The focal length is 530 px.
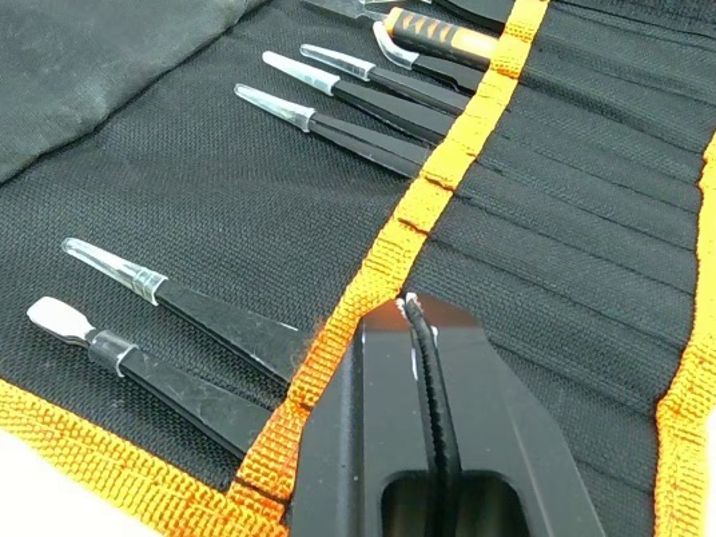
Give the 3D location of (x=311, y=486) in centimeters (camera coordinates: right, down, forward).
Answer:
(-0.5, 2.4, 5.6)

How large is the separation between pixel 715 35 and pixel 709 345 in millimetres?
117

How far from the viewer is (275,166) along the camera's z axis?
13.6 centimetres

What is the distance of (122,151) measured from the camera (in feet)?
0.449

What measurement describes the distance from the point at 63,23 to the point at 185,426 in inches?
5.40

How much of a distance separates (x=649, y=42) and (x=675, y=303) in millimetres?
106

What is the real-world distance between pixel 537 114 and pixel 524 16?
4.2cm

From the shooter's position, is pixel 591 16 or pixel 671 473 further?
pixel 591 16

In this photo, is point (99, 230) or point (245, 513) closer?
point (245, 513)

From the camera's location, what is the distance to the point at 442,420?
6.3 centimetres

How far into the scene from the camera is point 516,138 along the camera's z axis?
0.151 m

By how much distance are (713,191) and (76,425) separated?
0.161m

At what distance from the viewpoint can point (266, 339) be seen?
0.102 m

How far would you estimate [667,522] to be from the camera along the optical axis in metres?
0.088

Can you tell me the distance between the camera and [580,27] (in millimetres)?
174

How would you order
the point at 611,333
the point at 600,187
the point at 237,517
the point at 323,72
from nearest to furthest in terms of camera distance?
the point at 237,517 → the point at 611,333 → the point at 600,187 → the point at 323,72

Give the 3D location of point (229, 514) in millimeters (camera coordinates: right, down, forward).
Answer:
(-20, 39, 81)

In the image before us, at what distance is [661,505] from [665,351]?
0.028 metres

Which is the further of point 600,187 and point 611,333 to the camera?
point 600,187

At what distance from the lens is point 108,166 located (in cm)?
13.2

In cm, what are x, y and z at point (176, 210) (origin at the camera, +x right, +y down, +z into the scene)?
(-4.3, -1.4, 12.3)

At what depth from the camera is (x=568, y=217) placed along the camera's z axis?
0.122 metres

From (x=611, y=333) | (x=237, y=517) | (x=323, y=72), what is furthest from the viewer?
(x=323, y=72)
